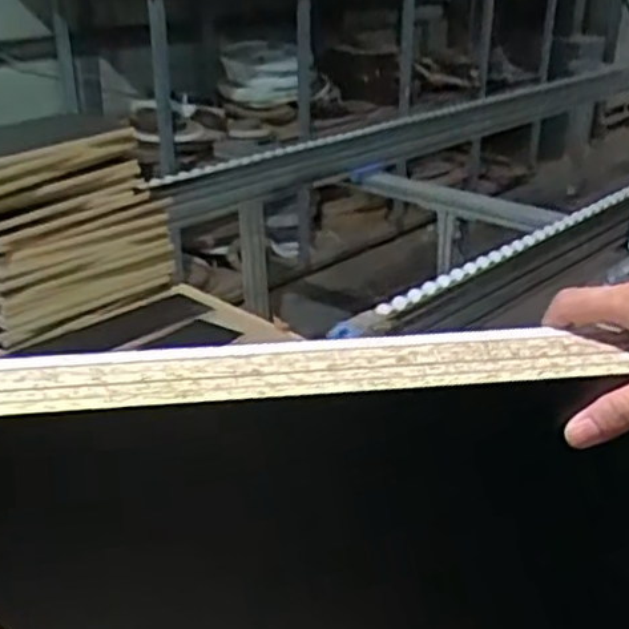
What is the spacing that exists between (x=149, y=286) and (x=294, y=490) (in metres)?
1.06

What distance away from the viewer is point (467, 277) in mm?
1539

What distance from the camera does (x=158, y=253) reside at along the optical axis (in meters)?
1.66

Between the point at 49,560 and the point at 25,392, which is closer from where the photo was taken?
the point at 25,392

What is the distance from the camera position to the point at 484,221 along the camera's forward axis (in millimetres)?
2578

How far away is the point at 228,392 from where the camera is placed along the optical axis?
1.399 ft

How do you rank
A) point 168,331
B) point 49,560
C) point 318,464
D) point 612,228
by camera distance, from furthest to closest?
1. point 612,228
2. point 168,331
3. point 318,464
4. point 49,560

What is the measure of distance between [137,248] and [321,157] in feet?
3.06

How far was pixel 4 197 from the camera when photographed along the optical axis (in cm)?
135.4

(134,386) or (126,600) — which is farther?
(126,600)

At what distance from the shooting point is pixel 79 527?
23.09 inches

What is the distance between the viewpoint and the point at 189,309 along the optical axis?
1.58 meters

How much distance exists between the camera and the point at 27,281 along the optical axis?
56.53 inches

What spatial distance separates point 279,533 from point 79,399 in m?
0.28

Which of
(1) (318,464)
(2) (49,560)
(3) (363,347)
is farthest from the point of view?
(1) (318,464)

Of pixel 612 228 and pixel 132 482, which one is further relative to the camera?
pixel 612 228

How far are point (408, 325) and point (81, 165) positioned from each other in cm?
62.3

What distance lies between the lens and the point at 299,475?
0.65 m

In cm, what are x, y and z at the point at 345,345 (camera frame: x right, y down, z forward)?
(1.7, 1.8, 47.5)

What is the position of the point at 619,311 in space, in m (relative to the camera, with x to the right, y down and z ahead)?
(0.167, -0.001, 0.461)

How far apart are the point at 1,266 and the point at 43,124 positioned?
0.805 feet

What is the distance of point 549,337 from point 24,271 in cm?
113.2

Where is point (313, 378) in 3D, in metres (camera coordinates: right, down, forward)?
(-0.001, 0.034, 0.441)
